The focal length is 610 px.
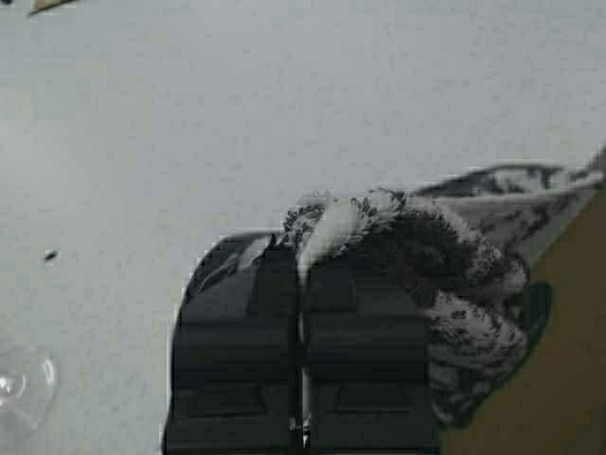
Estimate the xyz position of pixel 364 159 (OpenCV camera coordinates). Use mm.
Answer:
(23, -35, 387)

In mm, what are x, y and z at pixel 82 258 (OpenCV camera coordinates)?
(-161, 29, 402)

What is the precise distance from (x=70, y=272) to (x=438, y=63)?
0.290 metres

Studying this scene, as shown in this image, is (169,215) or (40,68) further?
(40,68)

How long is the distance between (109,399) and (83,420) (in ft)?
0.051

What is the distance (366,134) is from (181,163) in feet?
0.457

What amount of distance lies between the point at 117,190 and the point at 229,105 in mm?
108

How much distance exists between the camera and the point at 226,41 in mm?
561

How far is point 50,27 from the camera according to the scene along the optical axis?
28.41 inches

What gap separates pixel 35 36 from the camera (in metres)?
0.714

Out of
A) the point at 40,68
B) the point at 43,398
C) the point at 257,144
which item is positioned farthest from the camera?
the point at 40,68

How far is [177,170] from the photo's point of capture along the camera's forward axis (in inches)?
17.32

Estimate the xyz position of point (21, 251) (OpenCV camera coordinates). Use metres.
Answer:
(-0.214, 0.026, 0.426)

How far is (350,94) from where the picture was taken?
0.442 meters

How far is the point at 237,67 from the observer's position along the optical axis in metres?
0.520

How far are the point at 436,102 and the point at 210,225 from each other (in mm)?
168

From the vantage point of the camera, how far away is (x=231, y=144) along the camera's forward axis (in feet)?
1.451

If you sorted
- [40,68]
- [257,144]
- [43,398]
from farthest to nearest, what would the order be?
1. [40,68]
2. [257,144]
3. [43,398]

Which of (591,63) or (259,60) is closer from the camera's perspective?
(591,63)

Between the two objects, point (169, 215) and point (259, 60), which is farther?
point (259, 60)

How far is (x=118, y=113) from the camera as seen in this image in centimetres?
52.6

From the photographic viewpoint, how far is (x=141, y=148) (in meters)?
0.476

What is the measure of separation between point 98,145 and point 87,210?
81 mm
